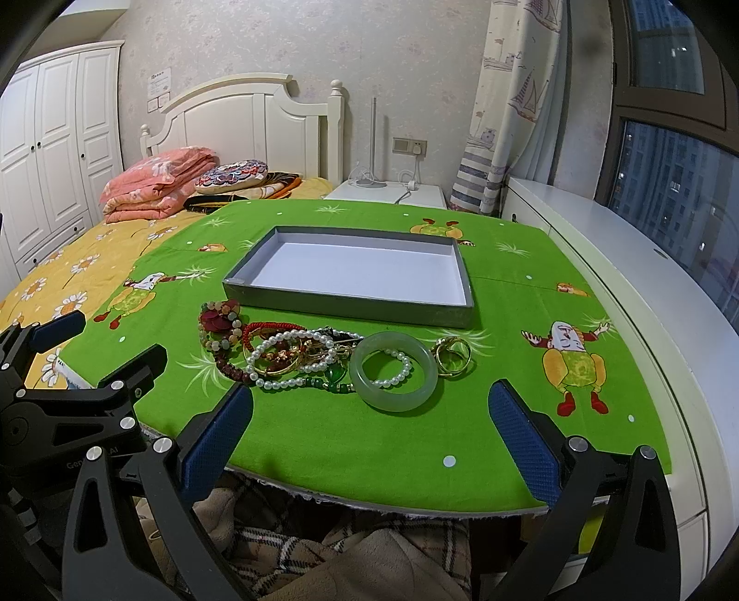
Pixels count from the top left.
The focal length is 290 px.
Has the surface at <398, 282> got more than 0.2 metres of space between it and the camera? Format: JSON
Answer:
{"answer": true}
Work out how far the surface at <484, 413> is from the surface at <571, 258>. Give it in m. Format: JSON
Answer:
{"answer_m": 0.434}
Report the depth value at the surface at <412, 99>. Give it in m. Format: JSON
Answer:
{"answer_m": 1.148}
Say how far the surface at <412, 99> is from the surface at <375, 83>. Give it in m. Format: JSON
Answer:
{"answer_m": 0.204}
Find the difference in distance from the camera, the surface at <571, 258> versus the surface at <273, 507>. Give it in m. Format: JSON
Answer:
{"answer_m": 0.182}
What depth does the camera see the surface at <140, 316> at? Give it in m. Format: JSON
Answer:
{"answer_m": 0.302}
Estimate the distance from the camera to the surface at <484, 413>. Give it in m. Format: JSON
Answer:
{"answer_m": 0.222}
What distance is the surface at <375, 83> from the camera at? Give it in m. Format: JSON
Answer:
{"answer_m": 1.121}
